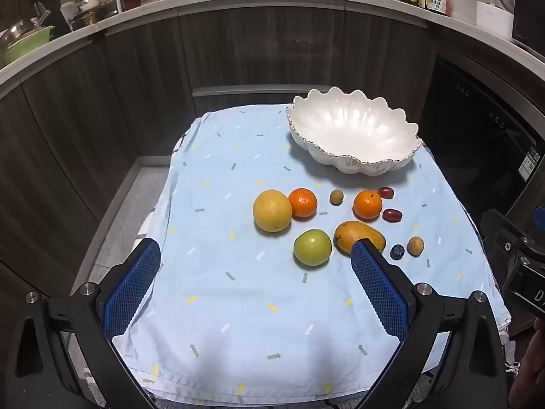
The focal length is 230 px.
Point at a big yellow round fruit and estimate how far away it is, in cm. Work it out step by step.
Location: (272, 209)
Endpoints: (272, 189), (272, 232)
Apparent size = 232 − 189 = 43 px
Actual size ≈ 5.7 cm
Distance from the camera = focal length × actual size / apparent size = 230 × 5.7 / 43 = 30.5 cm
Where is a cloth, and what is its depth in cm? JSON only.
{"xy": [231, 324], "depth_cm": 22.9}
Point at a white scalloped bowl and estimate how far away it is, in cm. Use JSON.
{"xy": [352, 132], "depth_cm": 49.6}
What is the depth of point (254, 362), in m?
0.19
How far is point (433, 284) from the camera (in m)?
0.23
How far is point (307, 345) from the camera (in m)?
0.20
